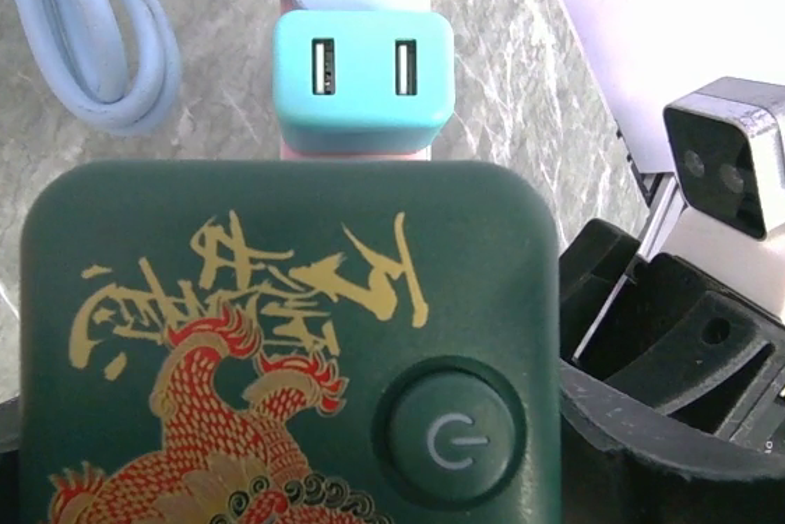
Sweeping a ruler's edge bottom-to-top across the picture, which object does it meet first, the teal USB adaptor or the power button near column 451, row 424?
The power button
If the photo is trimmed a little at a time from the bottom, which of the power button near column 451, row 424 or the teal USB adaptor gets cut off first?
The power button
